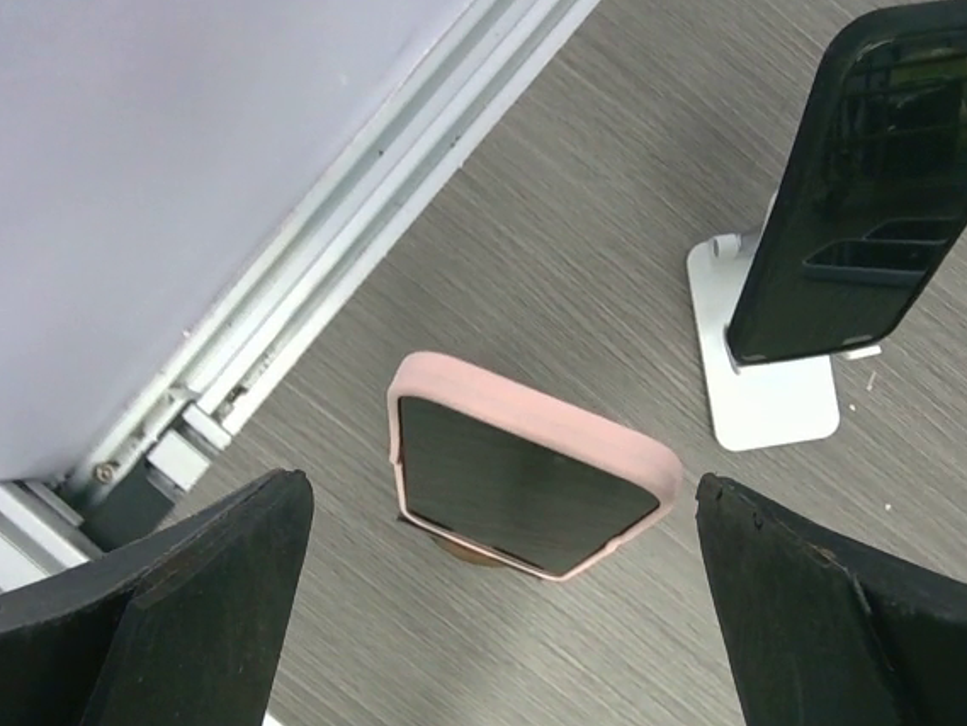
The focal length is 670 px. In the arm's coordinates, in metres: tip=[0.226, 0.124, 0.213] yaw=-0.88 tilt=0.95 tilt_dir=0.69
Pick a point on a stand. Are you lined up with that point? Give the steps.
Stand: pixel (779, 403)
Where the gripper would land if it went straight down: (503, 476)
Offset right in the image ≈ 0.142 m
Offset up in the image ≈ 0.029 m
Image right, in the arm's axes = (cos(yaw), sin(yaw)) = (cos(-0.88), sin(-0.88)) = (0.637, -0.771)
Image up, in the arm's axes = (-sin(yaw), cos(yaw)) = (0.771, 0.637)
Move = offset right × image right + offset up × image up = 0.142 × (0.637, -0.771) + 0.029 × (0.771, 0.637) = (0.113, -0.091) m
New position = tip + move = (0.226, 0.124) + (0.113, -0.091) = (0.339, 0.033) m
Distance to move = √(0.113² + (-0.091)²) = 0.145 m
Lined up (within 0.02 m)? 0.145 ≥ 0.02, so no
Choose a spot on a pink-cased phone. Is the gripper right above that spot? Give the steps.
Pink-cased phone: pixel (442, 380)
Where the gripper would land if it went straight down: (503, 476)
Offset right in the image ≈ -0.014 m
Offset up in the image ≈ 0.022 m
Image right, in the arm's axes = (cos(yaw), sin(yaw)) = (cos(-0.88), sin(-0.88)) = (0.637, -0.771)
Image up, in the arm's axes = (-sin(yaw), cos(yaw)) = (0.771, 0.637)
Move = offset right × image right + offset up × image up = -0.014 × (0.637, -0.771) + 0.022 × (0.771, 0.637) = (0.008, 0.025) m
New position = tip + move = (0.226, 0.124) + (0.008, 0.025) = (0.234, 0.149) m
Distance to move = √(0.008² + 0.025²) = 0.026 m
Lined up (within 0.02 m)? 0.026 ≥ 0.02, so no
